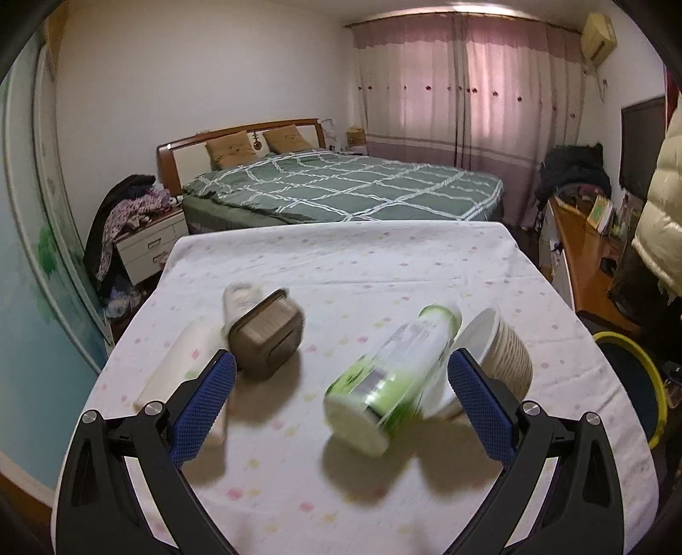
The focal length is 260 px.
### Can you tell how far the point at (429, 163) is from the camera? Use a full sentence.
The z-distance from the camera to the point at (429, 163) is 110 inches.

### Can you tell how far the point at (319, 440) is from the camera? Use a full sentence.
The z-distance from the camera to the point at (319, 440) is 7 inches.

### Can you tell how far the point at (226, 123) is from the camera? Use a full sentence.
The z-distance from the camera to the point at (226, 123) is 79 inches.

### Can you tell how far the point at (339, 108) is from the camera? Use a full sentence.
The z-distance from the camera to the point at (339, 108) is 117 inches.

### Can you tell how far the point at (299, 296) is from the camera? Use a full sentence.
The z-distance from the camera to the point at (299, 296) is 12 inches.

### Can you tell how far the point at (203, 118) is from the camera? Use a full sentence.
The z-distance from the camera to the point at (203, 118) is 71 inches.

